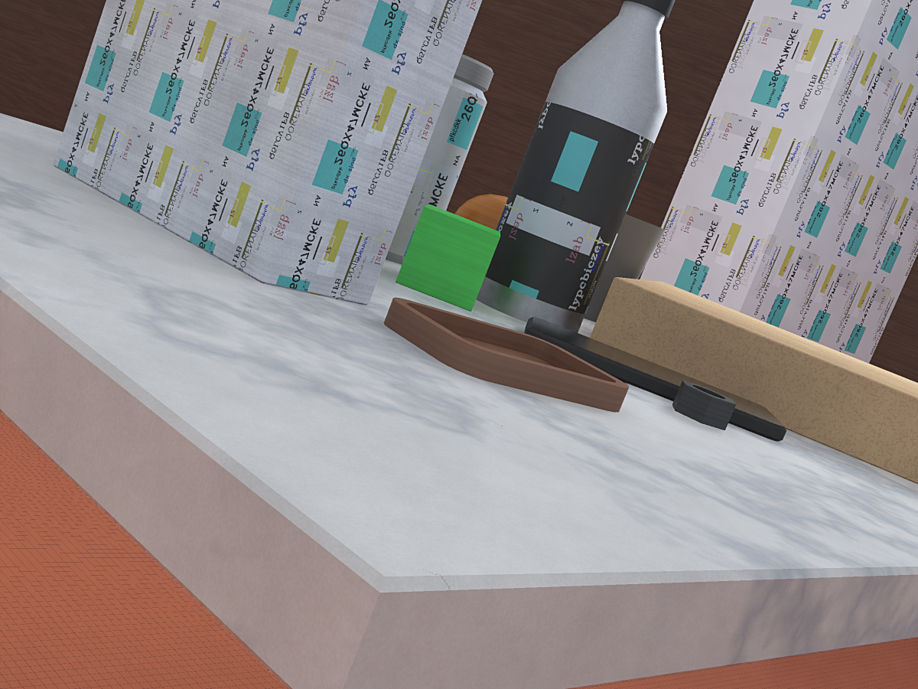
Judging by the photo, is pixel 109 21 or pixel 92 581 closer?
pixel 109 21

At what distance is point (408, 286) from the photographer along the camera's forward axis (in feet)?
2.064

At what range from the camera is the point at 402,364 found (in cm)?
40.7

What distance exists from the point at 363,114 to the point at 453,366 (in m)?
0.110

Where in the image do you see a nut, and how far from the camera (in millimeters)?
(704,405), 546 millimeters

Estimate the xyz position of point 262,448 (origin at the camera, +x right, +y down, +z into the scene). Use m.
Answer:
(-0.042, 0.022, 0.251)

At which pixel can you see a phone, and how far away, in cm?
(651, 375), 58.5 cm

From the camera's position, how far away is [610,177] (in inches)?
26.44

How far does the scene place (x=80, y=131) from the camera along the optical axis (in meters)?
0.553

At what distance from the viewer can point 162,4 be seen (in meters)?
0.524

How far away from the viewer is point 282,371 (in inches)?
12.88

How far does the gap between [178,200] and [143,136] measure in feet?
0.142

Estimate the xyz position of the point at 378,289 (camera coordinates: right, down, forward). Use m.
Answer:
(-0.040, -0.027, 0.575)

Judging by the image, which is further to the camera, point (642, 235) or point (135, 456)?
point (642, 235)

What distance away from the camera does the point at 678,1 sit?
11.319 ft

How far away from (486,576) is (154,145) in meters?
0.348

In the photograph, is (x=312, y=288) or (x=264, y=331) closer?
(x=264, y=331)

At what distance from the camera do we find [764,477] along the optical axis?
1.523 ft

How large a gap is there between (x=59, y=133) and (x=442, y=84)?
33.6cm
